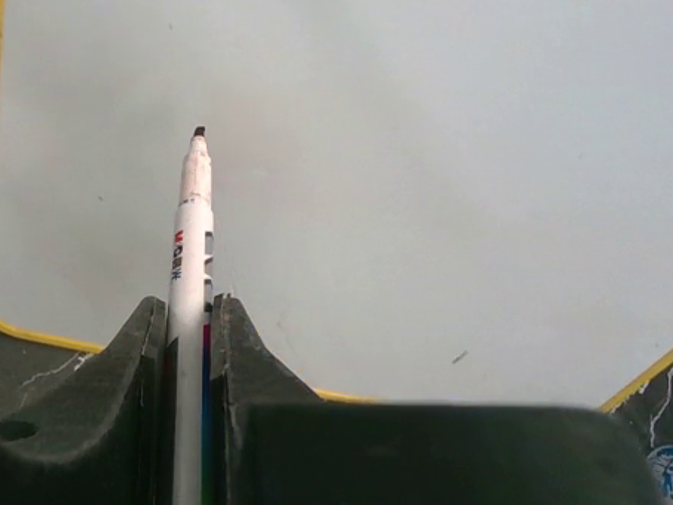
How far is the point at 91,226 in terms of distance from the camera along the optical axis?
24.2 cm

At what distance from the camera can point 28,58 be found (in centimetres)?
19.4

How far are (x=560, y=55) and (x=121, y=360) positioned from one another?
0.17 meters

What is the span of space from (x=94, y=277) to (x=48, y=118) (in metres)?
0.08

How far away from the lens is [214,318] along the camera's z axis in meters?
0.13

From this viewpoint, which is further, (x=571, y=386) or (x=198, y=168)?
(x=571, y=386)

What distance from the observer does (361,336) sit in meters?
0.29

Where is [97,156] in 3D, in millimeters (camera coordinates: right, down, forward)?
(-86, -35, 221)

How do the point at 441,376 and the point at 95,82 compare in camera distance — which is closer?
the point at 95,82

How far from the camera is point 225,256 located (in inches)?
10.04

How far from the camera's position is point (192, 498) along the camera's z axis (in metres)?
0.11

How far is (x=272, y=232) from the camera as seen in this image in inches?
9.78

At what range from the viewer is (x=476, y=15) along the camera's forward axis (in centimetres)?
19.8

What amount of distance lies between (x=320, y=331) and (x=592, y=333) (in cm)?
11.5

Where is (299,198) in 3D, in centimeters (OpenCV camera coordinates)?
(-1.4, -2.0, 23.8)

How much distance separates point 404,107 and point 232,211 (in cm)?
7.3

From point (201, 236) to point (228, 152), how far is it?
0.08 meters

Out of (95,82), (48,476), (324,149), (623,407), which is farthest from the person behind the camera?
(623,407)

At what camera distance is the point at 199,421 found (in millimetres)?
116

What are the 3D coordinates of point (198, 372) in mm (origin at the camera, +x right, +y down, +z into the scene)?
(-27, 23, 124)

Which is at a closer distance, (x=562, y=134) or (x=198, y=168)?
(x=198, y=168)

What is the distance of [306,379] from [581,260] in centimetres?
12.9

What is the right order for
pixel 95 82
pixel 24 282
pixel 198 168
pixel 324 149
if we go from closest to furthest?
pixel 198 168 < pixel 95 82 < pixel 324 149 < pixel 24 282
